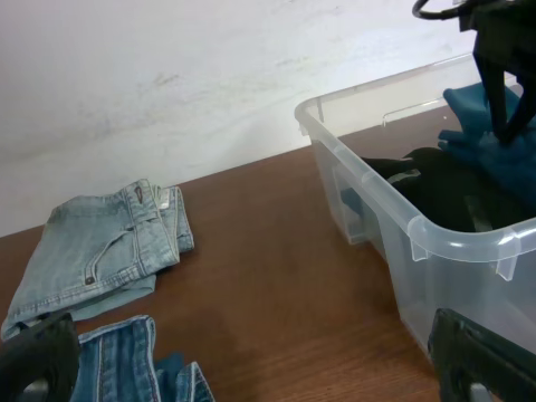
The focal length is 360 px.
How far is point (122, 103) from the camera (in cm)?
56.5
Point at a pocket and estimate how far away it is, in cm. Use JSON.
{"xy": [113, 258], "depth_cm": 41.7}
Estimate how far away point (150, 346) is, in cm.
24.7
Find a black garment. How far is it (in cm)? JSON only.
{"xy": [460, 199], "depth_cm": 29.4}
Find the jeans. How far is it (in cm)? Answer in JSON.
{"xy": [117, 235], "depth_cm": 47.3}
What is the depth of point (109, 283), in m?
0.376
